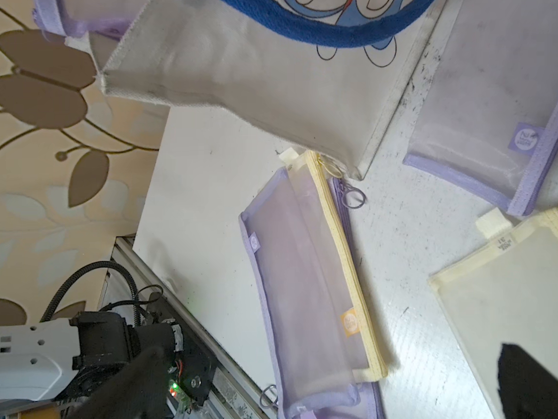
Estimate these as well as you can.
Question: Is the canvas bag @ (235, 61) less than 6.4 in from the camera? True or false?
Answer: false

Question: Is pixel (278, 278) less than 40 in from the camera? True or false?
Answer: true

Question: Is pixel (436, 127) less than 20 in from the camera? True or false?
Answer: true

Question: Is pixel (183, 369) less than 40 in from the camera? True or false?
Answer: true

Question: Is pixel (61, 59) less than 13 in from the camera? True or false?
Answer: false

